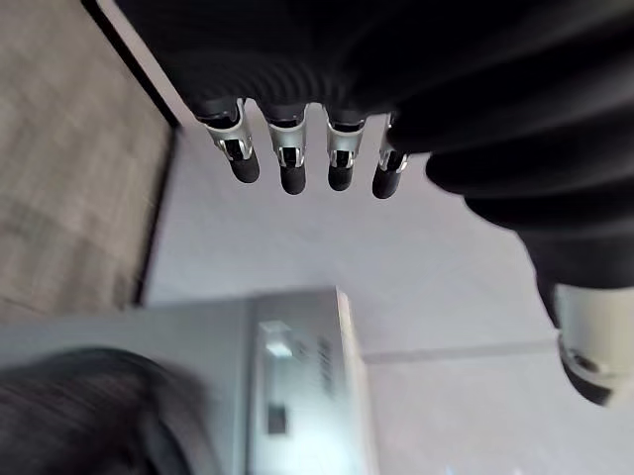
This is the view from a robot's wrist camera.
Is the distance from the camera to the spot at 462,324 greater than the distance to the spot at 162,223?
Nope.
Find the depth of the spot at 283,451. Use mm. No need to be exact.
Roughly 305 mm.
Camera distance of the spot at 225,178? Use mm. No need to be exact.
Roughly 1003 mm.
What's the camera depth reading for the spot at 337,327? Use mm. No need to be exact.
Roughly 349 mm.
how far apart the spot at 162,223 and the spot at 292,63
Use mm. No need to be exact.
Roughly 1038 mm.
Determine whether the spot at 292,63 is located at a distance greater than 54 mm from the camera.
Yep.
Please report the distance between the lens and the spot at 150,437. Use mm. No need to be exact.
Roughly 318 mm.
